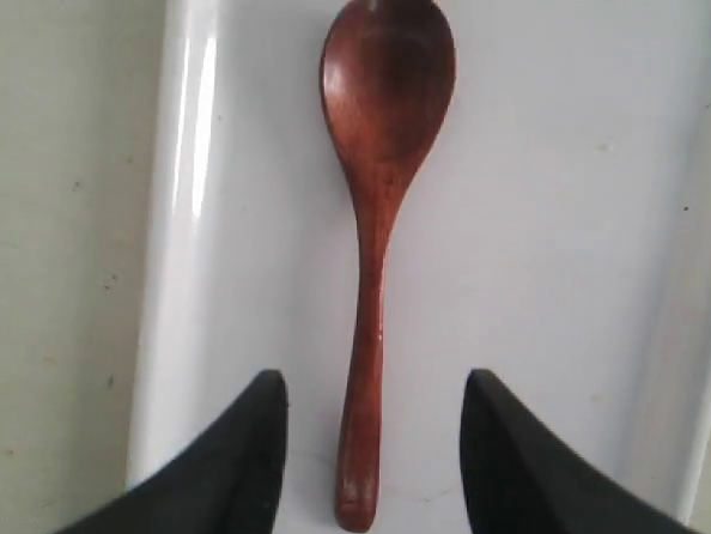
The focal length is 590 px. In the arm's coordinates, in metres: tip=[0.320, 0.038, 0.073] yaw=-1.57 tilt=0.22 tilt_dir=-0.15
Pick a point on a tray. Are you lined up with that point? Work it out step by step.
Tray: at (581, 214)
Going straight down, the gripper lands at: (367, 325)
Offset right in the image ~ 0.073 m
Offset up in the image ~ 0.037 m
Image right, in the arm's axes = (cos(yaw), sin(yaw)) = (cos(-1.57), sin(-1.57)) = (0.001, -1.000)
Image up, in the arm's axes = (-sin(yaw), cos(yaw)) = (1.000, 0.001)
Move = offset right * image right + offset up * image up = 0.073 * (0.001, -1.000) + 0.037 * (1.000, 0.001) = (0.037, -0.073) m
New position = tip + move = (0.320, 0.038) + (0.037, -0.073) = (0.357, -0.035) m
Distance to move = sqrt(0.037**2 + (-0.073)**2) = 0.082 m
Lined up (within 0.02 m)? 0.082 >= 0.02, so no
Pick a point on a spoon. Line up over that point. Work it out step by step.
Spoon: at (387, 68)
Going straight down, the gripper lands at: (367, 325)
Offset right in the image ~ 0.004 m
Offset up in the image ~ 0.081 m
Image right, in the arm's axes = (cos(yaw), sin(yaw)) = (cos(-1.57), sin(-1.57)) = (0.001, -1.000)
Image up, in the arm's axes = (-sin(yaw), cos(yaw)) = (1.000, 0.001)
Move = offset right * image right + offset up * image up = 0.004 * (0.001, -1.000) + 0.081 * (1.000, 0.001) = (0.081, -0.004) m
New position = tip + move = (0.320, 0.038) + (0.081, -0.004) = (0.401, 0.034) m
Distance to move = sqrt(0.081**2 + (-0.004)**2) = 0.081 m
Already lined up (within 0.02 m)? 0.081 >= 0.02, so no
